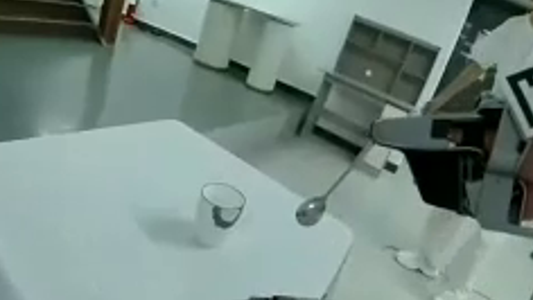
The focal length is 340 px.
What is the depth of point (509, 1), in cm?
434.5
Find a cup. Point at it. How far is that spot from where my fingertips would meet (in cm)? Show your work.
Where the fingertips would meet: pixel (301, 290), depth ≈ 11.0 cm
Cup: pixel (220, 204), depth ≈ 57.0 cm
Forward = object depth − fingertip depth = 57.0 − 11.0 = 46.0 cm
Right of the fingertips ≈ -10.7 cm
Down from the fingertips ≈ 6.6 cm
Distance = √(forward² + right² + down²) = √(46.0² + (-10.7)² + 6.6²) = 47.7 cm
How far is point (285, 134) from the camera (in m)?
3.288
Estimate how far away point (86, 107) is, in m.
1.825
